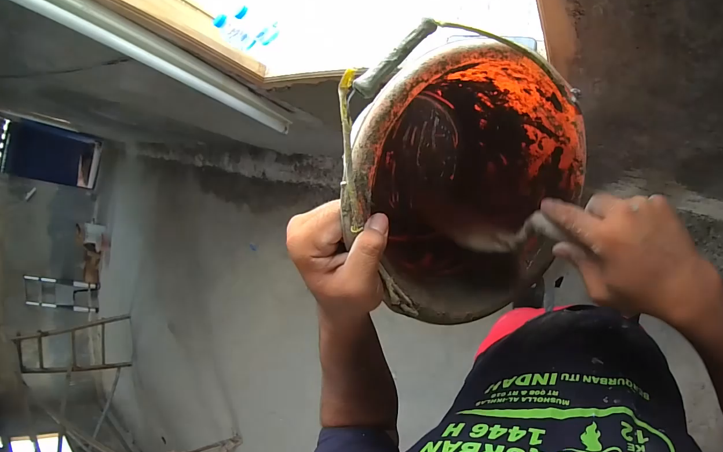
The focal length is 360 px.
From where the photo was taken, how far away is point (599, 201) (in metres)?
0.257

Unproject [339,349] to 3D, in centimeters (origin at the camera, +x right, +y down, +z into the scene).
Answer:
(-2.5, 12.5, 34.8)

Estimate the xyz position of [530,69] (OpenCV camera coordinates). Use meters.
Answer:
(0.153, -0.149, 0.284)

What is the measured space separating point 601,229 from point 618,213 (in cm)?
1.9

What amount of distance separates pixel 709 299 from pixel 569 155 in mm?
231

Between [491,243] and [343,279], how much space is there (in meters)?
0.170

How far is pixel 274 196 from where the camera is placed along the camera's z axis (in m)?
2.162

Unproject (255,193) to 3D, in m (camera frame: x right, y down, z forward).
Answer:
(-0.698, -0.206, 2.263)

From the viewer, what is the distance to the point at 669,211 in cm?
20.5

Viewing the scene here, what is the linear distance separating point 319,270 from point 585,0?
38.4cm

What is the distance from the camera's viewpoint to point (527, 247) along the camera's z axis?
410 mm

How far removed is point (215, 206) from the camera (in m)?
2.390

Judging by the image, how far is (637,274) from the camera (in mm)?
206

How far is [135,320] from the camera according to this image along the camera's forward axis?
278.6cm

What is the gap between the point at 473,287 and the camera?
40.9 centimetres

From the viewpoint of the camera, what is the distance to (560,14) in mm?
315
